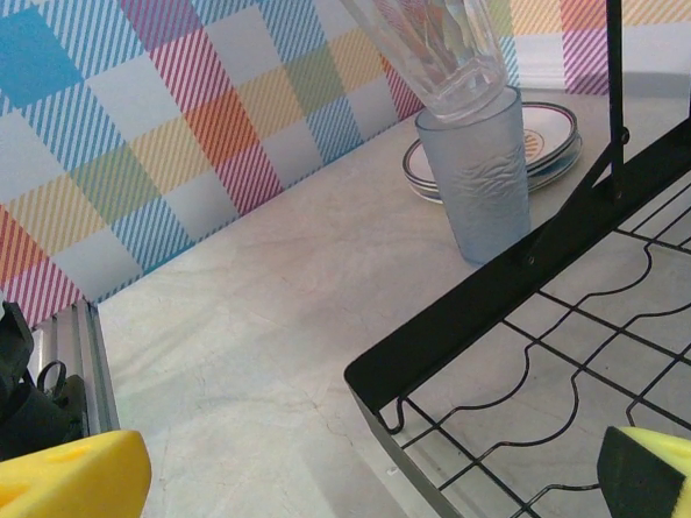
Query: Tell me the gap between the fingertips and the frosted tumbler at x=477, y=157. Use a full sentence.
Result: The Euclidean distance from the gripper fingertips to the frosted tumbler at x=477, y=157 is 11.5 inches.
